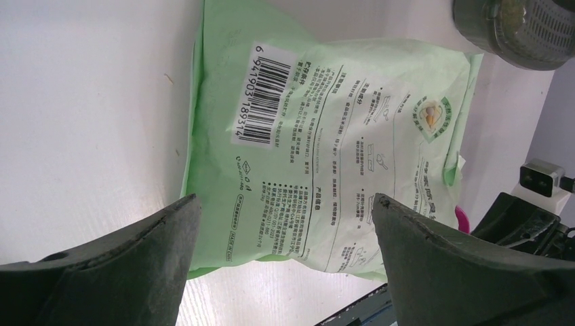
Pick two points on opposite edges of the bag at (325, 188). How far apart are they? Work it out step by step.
Physical span ~ 17.9 cm
Opposite edges: (319, 270), (338, 42)
Span in pixels = sqrt((338 - 319)**2 + (270 - 42)**2) = 229 px
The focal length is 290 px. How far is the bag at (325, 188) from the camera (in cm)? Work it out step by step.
Depth = focal length * physical span / span in pixels = 290 * 17.9 / 229 = 22.7 cm
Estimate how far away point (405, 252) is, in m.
0.107
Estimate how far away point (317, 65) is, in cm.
20.6
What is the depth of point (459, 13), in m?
0.352
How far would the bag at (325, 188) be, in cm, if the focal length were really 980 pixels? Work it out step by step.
Depth = focal length * physical span / span in pixels = 980 * 17.9 / 229 = 76.6 cm
